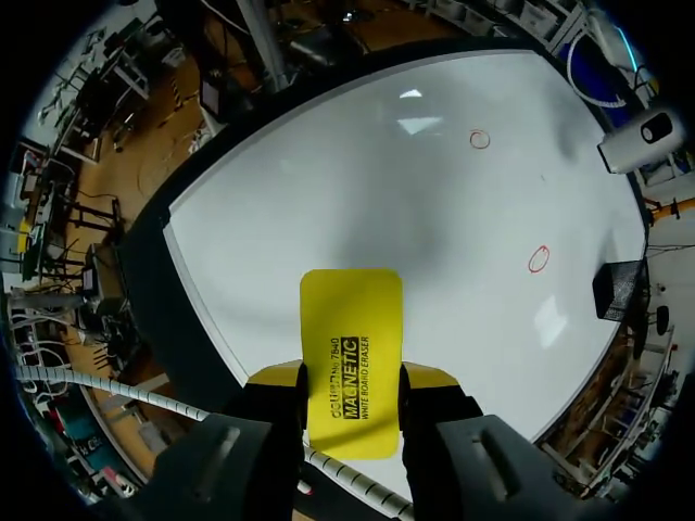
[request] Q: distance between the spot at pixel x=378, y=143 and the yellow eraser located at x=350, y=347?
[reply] 21 cm
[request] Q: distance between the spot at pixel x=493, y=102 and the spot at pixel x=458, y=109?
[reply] 8 cm
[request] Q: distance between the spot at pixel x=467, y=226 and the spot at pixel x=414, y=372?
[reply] 18 cm
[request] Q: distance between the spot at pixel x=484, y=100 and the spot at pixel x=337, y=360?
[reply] 36 cm
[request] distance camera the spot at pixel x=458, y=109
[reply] 22 cm
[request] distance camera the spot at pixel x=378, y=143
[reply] 22 cm
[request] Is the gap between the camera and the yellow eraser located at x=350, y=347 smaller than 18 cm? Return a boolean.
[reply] true
